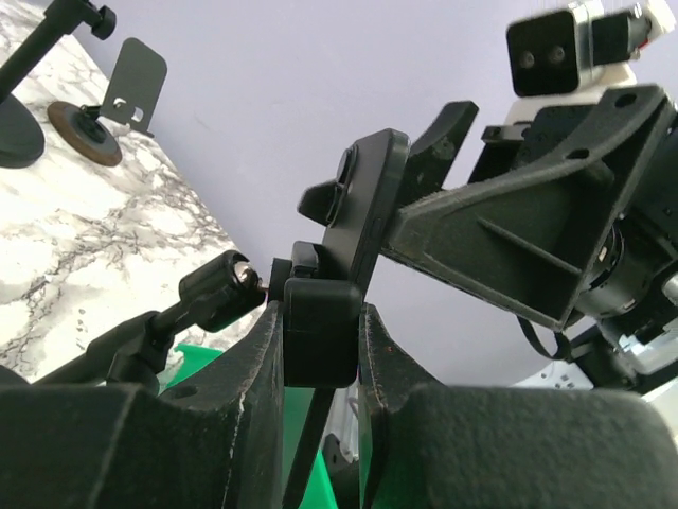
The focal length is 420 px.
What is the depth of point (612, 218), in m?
0.157
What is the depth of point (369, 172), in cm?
14.5
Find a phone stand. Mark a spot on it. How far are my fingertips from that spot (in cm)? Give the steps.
Where the fingertips would meet: pixel (323, 312), depth ≈ 14.9 cm
Phone stand: pixel (140, 73), depth ≈ 48.8 cm
Forward = object depth - fingertip depth = 48.8 - 14.9 = 33.9 cm
Right of the fingertips ≈ -23.3 cm
Down from the fingertips ≈ -23.9 cm
Total distance = sqrt(forward^2 + right^2 + down^2) = sqrt(33.9^2 + (-23.3)^2 + (-23.9)^2) = 47.6 cm
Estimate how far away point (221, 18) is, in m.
0.661
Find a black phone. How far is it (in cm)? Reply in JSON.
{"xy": [371, 174], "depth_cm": 14.2}
